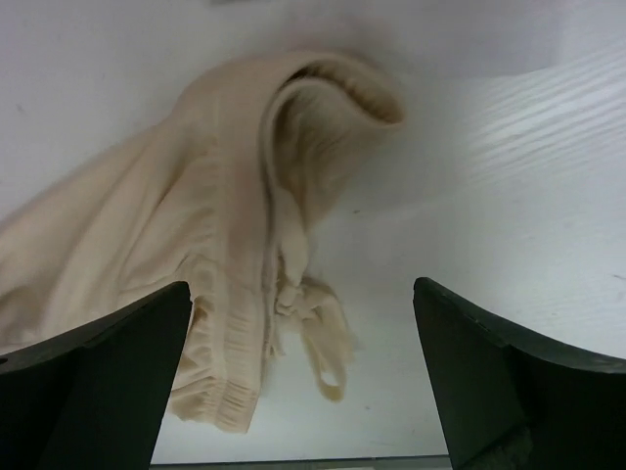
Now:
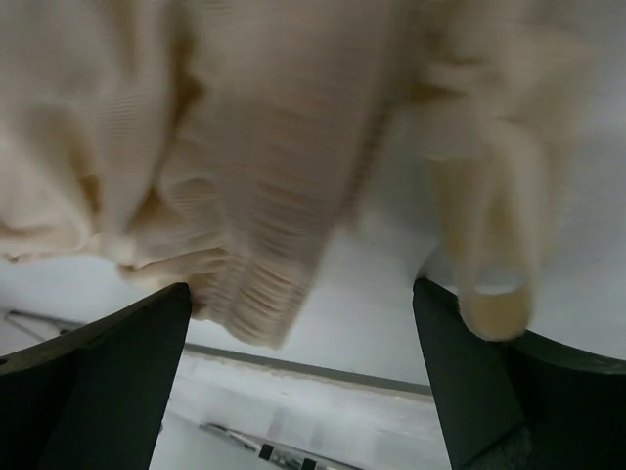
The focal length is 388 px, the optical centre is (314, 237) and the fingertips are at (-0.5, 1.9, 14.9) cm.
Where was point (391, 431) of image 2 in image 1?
out of view
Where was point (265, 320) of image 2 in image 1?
[238, 414]
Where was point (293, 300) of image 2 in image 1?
[252, 398]
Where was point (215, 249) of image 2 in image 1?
[208, 377]
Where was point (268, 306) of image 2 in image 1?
[239, 405]
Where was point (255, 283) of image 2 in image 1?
[231, 392]
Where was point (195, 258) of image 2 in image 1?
[197, 384]
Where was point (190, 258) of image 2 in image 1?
[194, 385]
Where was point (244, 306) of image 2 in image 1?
[225, 407]
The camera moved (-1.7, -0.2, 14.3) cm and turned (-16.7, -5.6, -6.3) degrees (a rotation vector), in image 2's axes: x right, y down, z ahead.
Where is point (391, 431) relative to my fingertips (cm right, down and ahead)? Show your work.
Match in image 1: out of view, so can't triangulate
Depth by eye ~ 33.3 cm
Right of the camera ~ 6.7 cm
Down from the camera ~ 16.8 cm
Offset = (right, down, depth) - fingertips = (6.7, 16.8, 33.3) - (-0.5, 1.9, 14.9) = (7.2, 14.9, 18.4) cm
Between the fingers? no
